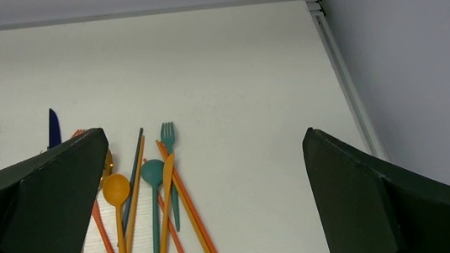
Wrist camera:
Tell me the sideways distance I'd have to cover to line up with the teal spoon located at (155, 185).

Something like 70 mm left.

Along the approach direction, how far is the orange spoon located at (117, 196) past the fingertips?

I'd say 115 mm.

does the tool need to go right to center on the orange spoon located at (117, 196)

No.

Estimate the straight-line distance from the gripper tips to the teal fork located at (168, 145).

The fingertips are 385 mm from the teal fork located at (168, 145).

How much further along its pointing direction must the tool tip go to reach the level of the teal spoon located at (155, 185)?

Estimated 130 mm.

